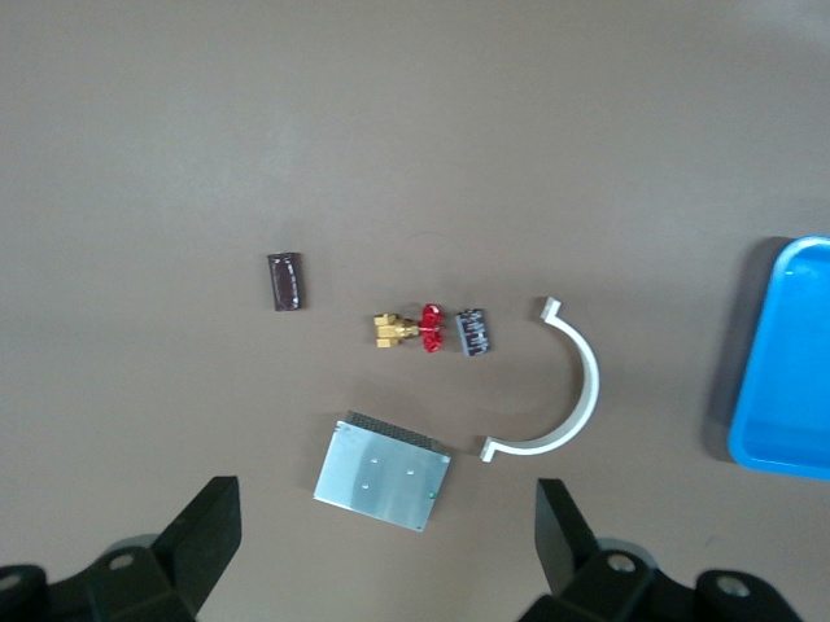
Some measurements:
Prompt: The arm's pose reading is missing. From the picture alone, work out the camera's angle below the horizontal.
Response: 81°

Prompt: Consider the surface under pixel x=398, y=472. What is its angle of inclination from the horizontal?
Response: 0°

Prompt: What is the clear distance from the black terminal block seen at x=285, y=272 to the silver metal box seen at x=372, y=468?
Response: 5 in

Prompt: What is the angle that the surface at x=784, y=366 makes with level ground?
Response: 0°

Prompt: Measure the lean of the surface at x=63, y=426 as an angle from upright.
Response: 90°

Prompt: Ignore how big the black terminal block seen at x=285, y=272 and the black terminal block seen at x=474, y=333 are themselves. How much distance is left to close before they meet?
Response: 6 in

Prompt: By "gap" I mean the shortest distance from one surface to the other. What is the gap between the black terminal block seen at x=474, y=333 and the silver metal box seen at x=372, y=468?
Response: 4 in

